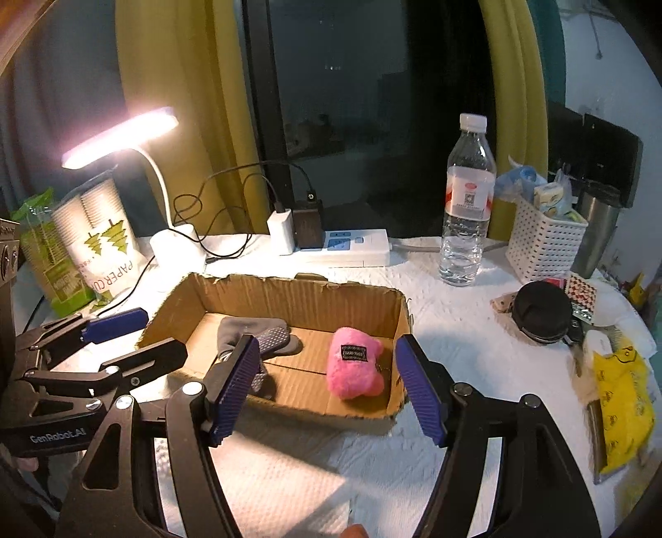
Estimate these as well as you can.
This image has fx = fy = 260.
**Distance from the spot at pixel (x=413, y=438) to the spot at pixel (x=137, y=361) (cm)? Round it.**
21 cm

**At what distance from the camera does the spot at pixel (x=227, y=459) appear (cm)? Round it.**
Its depth is about 14 cm.

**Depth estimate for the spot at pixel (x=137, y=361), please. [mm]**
I'd say 98 mm.

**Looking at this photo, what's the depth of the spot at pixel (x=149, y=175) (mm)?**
The spot at pixel (x=149, y=175) sits about 466 mm away.

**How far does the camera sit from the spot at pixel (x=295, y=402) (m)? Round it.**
It's roughly 0.22 m from the lens.

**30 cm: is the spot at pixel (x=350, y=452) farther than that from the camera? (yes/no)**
No.

